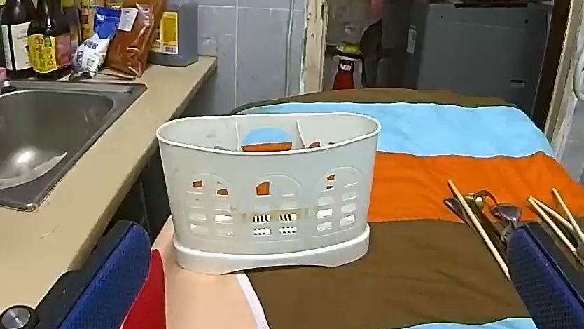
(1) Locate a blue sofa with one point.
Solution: Not in view
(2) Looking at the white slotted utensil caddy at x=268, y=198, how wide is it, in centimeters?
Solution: 17.6 centimeters
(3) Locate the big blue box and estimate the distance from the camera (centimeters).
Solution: No big blue box in this image
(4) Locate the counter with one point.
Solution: x=8, y=247
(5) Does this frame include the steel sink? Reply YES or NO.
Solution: YES
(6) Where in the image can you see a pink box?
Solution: Not found
